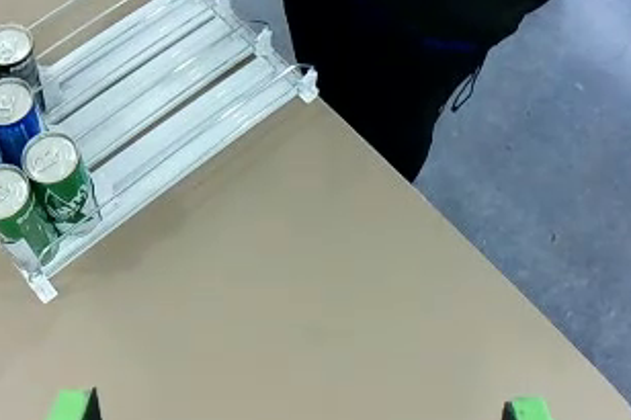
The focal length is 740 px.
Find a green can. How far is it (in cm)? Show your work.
Location: (54, 166)
Endpoints: (34, 195), (87, 171)
Size in pixels = √((87 − 34)² + (195 − 171)²) = 58 px
Actual size ≈ 5.2 cm
Depth = focal length × actual size / size in pixels = 740 × 5.2 / 58 = 66.3 cm
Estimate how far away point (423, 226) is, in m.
0.771
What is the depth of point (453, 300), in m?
0.739
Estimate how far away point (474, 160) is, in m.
1.844
